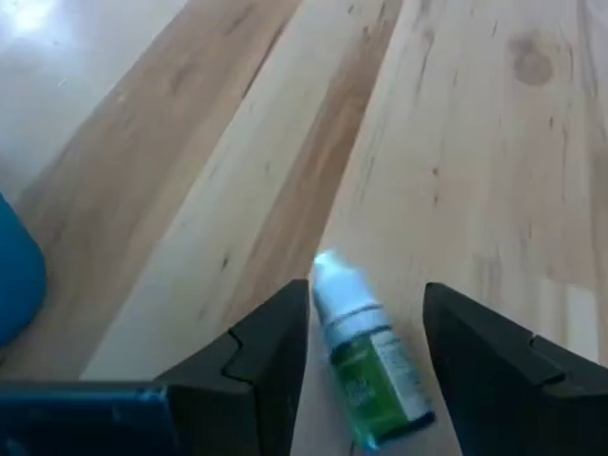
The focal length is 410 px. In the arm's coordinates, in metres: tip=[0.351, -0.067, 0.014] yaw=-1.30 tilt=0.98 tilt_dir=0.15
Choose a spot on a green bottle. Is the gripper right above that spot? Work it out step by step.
Green bottle: at (365, 367)
Going straight down, the gripper lands at: (375, 303)
Error right in the picture ≈ -0.004 m
Error up in the picture ≈ -0.019 m
Picture right, in the arm's axes = (cos(yaw), sin(yaw)) = (cos(-1.30), sin(-1.30)) = (0.267, -0.964)
Picture up, in the arm's axes = (-sin(yaw), cos(yaw)) = (0.964, 0.267)
Move = error right × picture right + error up × picture up = -0.004 × (0.267, -0.964) + (-0.019) × (0.964, 0.267) = (-0.019, -0.001) m
Goal = tip + move = (0.351, -0.067) + (-0.019, -0.001) = (0.332, -0.068) m
Length of the move = √((-0.019)² + (-0.001)²) = 0.019 m
Lined up (within 0.02 m)? 0.019 < 0.02, so yes
